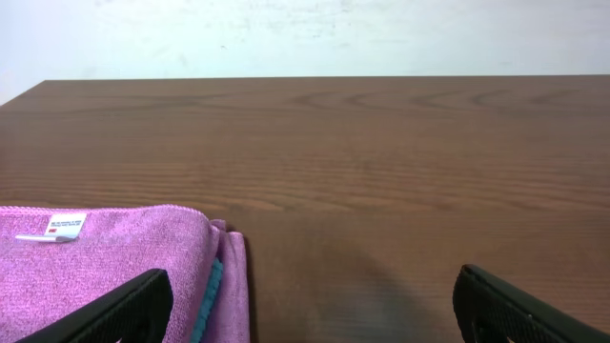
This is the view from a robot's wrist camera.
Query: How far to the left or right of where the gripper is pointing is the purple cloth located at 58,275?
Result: 0.142 meters to the left
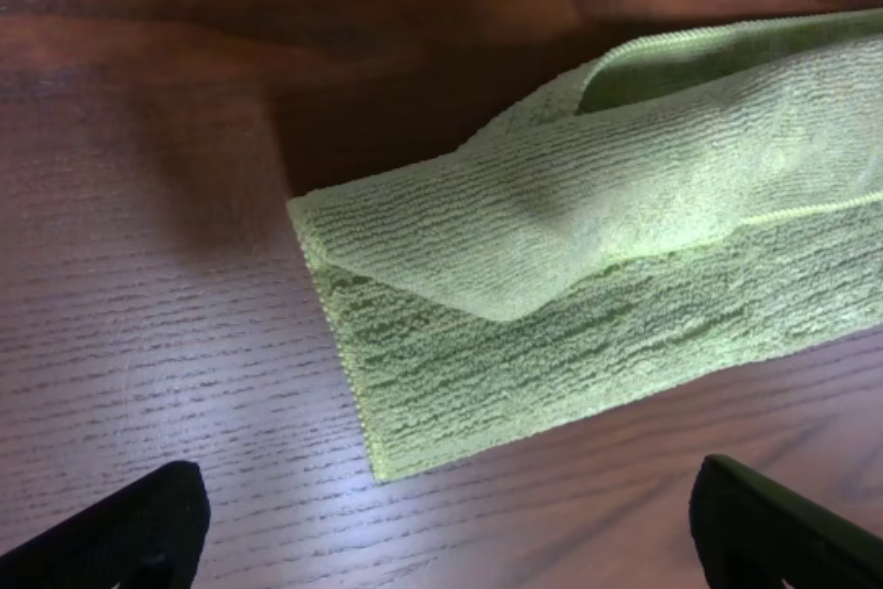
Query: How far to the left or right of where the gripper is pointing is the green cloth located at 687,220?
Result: 0.082 meters to the right
